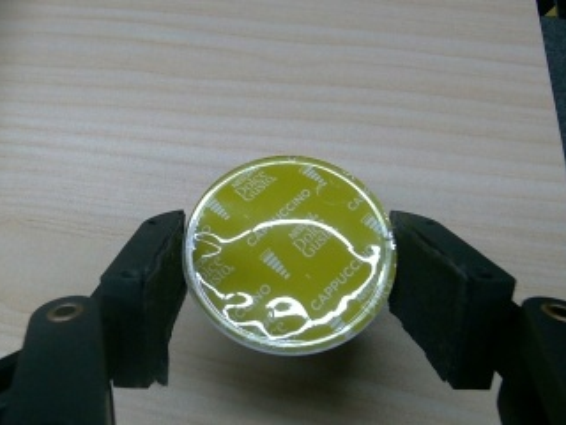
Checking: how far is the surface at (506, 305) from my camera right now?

Approximately 6.8 cm.

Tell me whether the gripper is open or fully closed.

The gripper is partly open, with its jaws on either side of the capsule.

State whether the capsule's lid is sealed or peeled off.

The capsule's lid is sealed.

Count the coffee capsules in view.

Just one.

